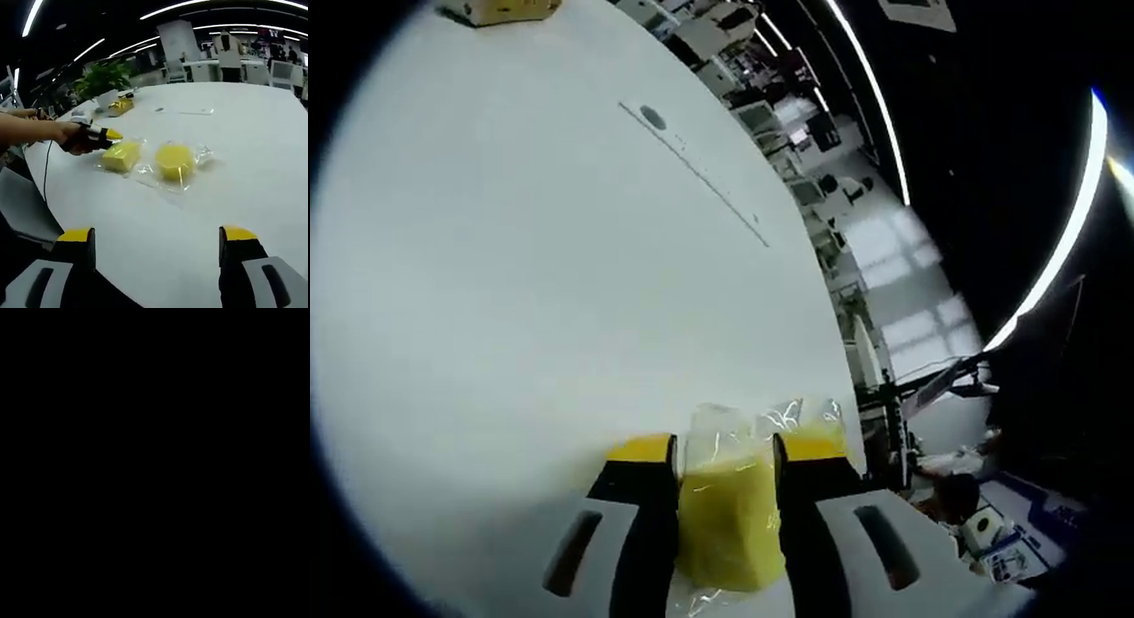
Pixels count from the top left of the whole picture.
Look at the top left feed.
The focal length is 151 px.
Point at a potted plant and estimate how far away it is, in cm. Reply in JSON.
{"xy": [101, 76], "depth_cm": 76.1}
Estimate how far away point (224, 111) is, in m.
0.505
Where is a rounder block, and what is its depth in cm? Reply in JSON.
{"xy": [175, 162], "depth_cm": 29.8}
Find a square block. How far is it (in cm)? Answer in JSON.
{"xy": [122, 155], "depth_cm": 36.7}
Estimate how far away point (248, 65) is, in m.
1.925
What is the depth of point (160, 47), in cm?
413.4
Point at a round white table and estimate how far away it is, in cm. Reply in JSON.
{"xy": [269, 158], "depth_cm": 27.4}
